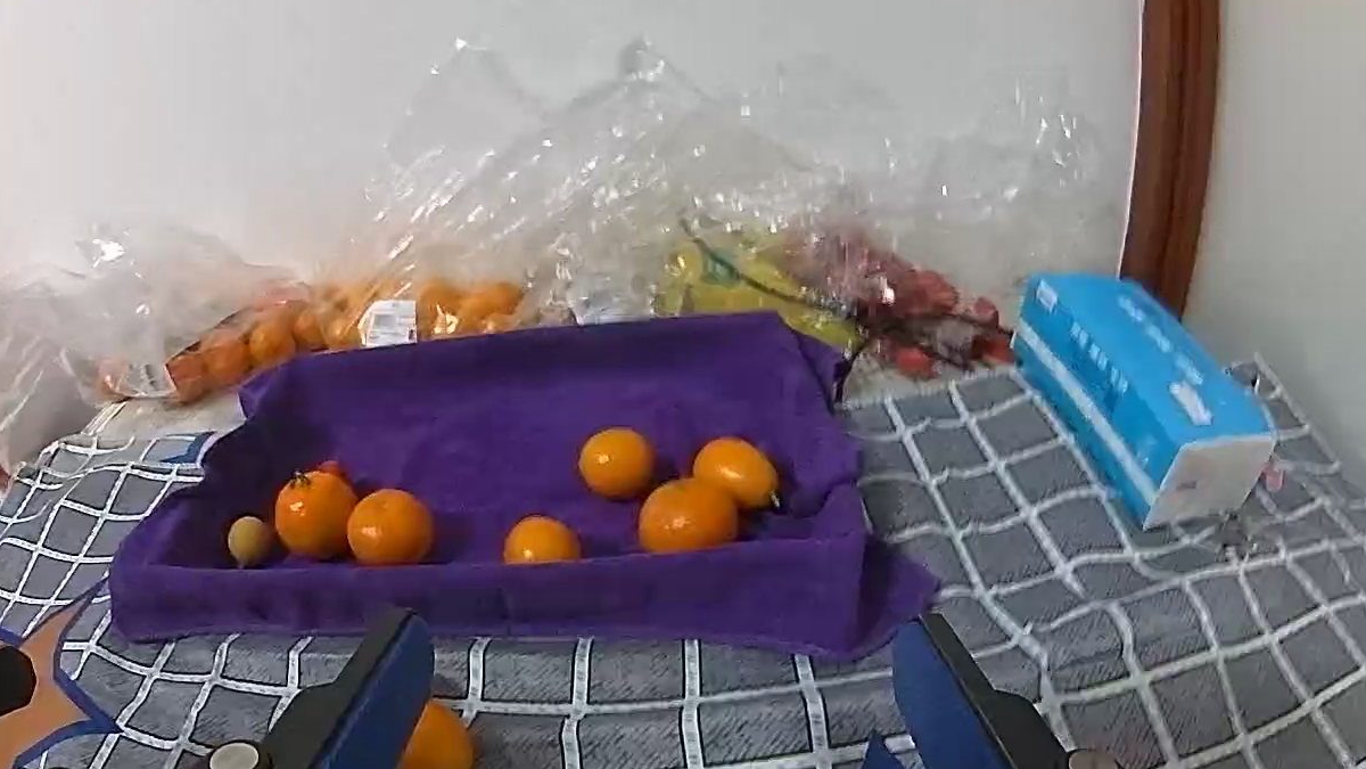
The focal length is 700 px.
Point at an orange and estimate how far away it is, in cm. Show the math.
Pixel: (684, 515)
Edge pixels: (639, 521), (736, 508)
Apparent size = √((736 - 639)² + (521 - 508)²) = 98 px
True size ≈ 4.1 cm
Distance from the camera = focal length · true size / apparent size = 700 · 4.1 / 98 = 29.3 cm
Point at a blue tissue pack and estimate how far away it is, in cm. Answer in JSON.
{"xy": [1152, 407], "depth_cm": 27.1}
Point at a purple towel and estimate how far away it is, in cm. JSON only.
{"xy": [482, 427], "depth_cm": 40.4}
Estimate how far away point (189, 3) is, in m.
0.412
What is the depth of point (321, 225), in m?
0.533
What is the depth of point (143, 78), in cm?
44.1
